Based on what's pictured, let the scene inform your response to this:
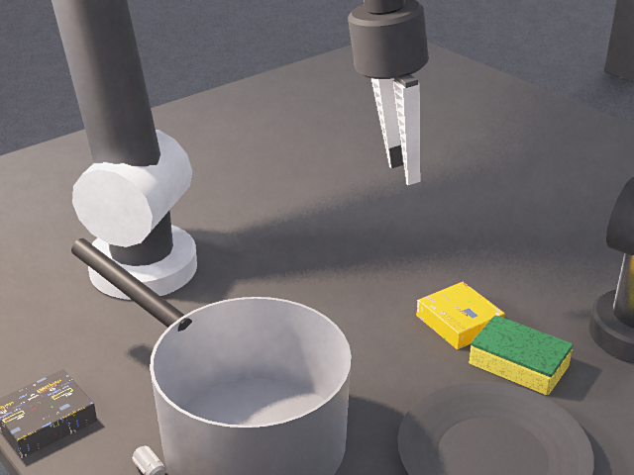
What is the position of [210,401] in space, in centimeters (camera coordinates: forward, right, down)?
(106.2, -11.8, 18.2)

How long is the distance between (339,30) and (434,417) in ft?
11.002

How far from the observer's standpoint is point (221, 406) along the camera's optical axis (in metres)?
1.056

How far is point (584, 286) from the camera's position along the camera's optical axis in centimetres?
125.3

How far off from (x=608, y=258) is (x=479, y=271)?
0.601 feet

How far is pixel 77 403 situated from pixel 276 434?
26.1 centimetres

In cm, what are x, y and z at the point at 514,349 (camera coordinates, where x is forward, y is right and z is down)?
(109.2, 22.6, 12.8)

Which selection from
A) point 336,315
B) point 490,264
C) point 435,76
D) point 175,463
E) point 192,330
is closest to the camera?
point 175,463

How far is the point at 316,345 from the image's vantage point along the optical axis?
1038 mm

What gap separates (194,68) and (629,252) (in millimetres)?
2963

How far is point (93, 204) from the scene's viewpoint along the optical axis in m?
1.170

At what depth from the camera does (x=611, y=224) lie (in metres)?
1.069

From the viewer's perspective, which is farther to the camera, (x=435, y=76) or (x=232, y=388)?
(x=435, y=76)

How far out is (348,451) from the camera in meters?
1.004

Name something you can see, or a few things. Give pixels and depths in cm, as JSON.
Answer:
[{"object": "sponge", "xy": [520, 354], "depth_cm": 108.5}, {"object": "box", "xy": [457, 314], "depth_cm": 116.0}]

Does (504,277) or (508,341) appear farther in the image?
(504,277)

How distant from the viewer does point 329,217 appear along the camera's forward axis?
139.6cm

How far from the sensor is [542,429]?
1020 millimetres
